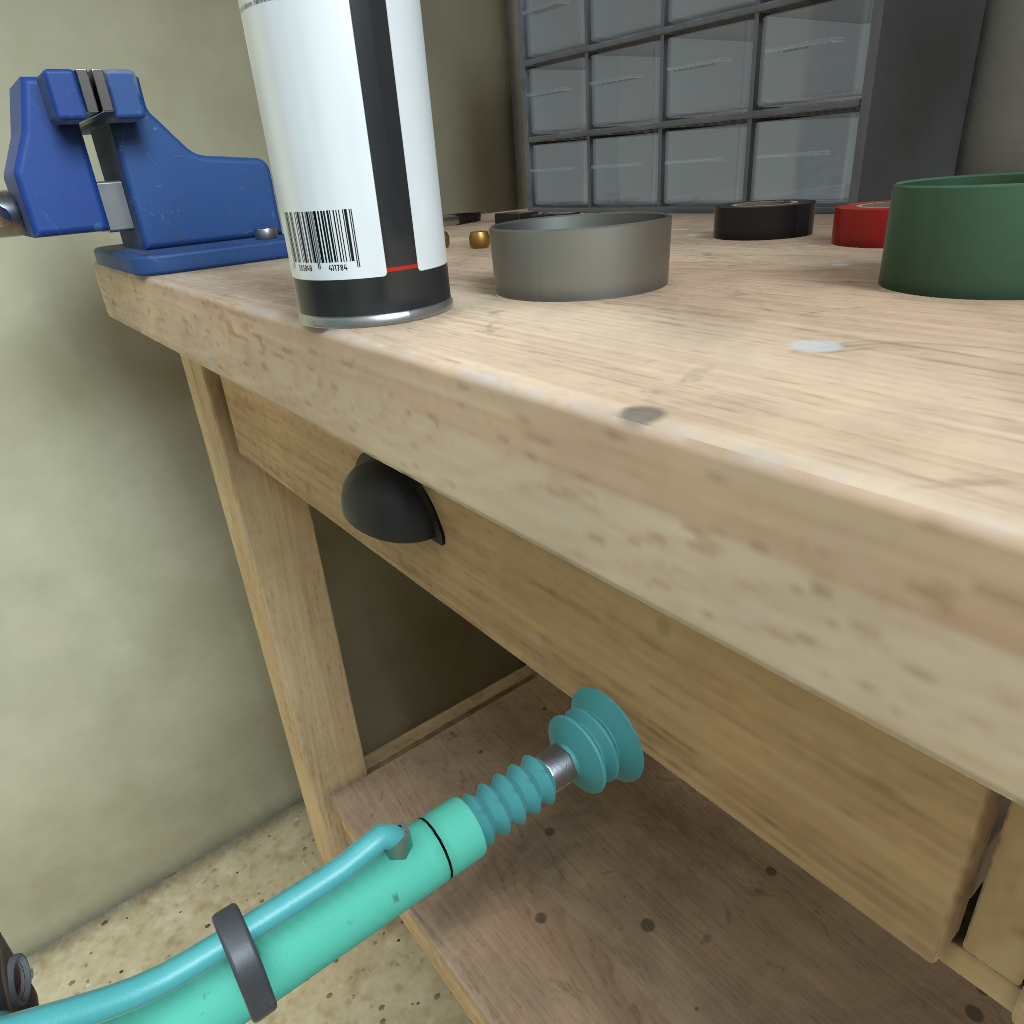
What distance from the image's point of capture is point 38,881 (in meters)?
0.953

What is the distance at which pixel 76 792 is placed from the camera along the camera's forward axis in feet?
3.109

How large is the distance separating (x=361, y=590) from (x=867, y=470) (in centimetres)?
105.7

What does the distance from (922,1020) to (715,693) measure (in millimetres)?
592

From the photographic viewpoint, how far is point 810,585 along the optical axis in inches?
5.40

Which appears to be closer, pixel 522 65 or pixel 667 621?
pixel 667 621

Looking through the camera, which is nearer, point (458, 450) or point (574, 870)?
point (458, 450)

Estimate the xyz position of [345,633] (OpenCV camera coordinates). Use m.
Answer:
(-0.267, 0.195, 1.138)

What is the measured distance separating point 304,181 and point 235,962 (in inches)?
9.54

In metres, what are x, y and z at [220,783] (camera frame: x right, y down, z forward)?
(-0.445, 0.414, 1.081)

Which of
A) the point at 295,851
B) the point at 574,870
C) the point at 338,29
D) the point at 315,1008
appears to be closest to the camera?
the point at 338,29

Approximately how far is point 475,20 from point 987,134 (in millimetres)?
670

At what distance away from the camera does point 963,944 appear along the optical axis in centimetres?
22.0

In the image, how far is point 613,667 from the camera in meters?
0.297

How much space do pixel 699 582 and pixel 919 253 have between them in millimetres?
178

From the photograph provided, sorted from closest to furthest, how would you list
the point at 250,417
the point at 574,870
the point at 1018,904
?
the point at 1018,904 < the point at 250,417 < the point at 574,870

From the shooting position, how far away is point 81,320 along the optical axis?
0.786 m

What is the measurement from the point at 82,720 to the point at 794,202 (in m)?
0.994

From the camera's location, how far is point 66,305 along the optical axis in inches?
30.43

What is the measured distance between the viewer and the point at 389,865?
0.183 metres

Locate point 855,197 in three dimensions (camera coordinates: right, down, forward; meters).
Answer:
(0.263, -0.241, 0.542)

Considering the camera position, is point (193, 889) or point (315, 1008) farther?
point (193, 889)

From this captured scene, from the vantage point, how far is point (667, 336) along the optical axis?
0.754 feet
